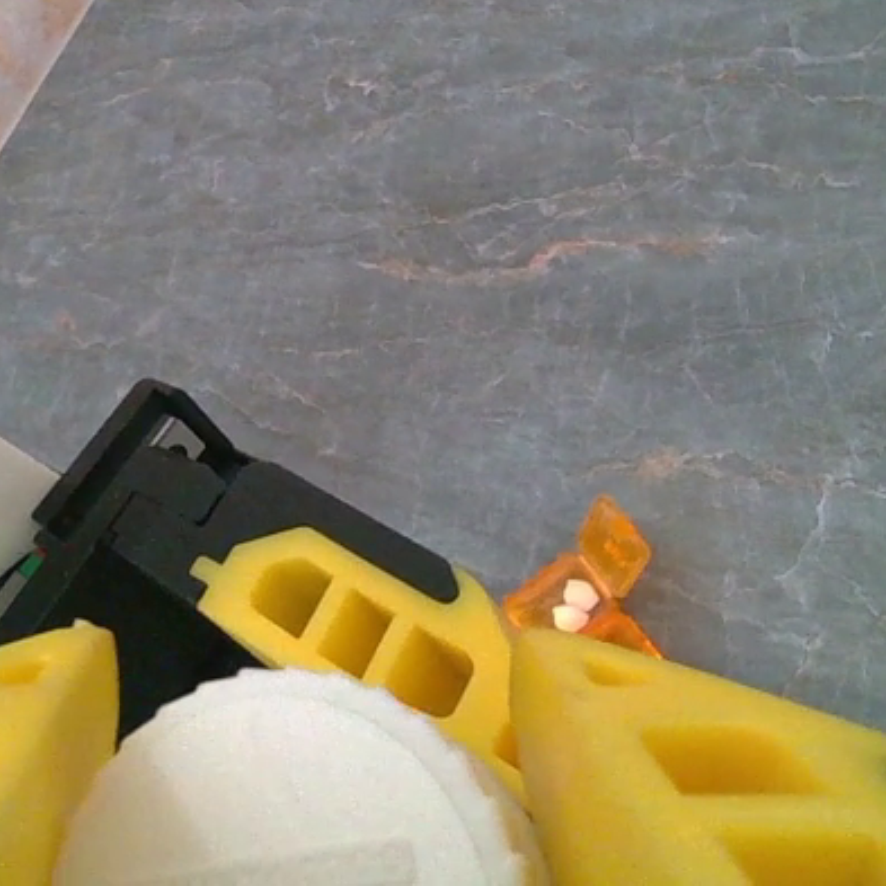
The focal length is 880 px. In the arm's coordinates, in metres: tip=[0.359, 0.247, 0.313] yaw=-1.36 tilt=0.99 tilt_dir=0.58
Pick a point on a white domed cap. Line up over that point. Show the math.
White domed cap: at (271, 778)
Going straight down, the gripper lands at: (317, 669)
Error right in the image ≈ 0.005 m (measured in the arm's xy plane; from this camera angle, the point appears left of the landing spot)
Error up in the image ≈ -0.010 m
Image right, in the arm's axes = (cos(yaw), sin(yaw)) = (cos(-1.36), sin(-1.36)) = (0.209, -0.978)
Image up, in the arm's axes = (-sin(yaw), cos(yaw)) = (0.978, 0.209)
Move = error right * image right + error up * image up = 0.005 * (0.209, -0.978) + (-0.010) * (0.978, 0.209) = (-0.009, -0.007) m
New position = tip + move = (0.359, 0.247) + (-0.009, -0.007) = (0.350, 0.240) m
Distance to move = sqrt((-0.009)^2 + (-0.007)^2) = 0.011 m
Lined up before moving (within 0.02 m)? 0.011 < 0.02, so yes
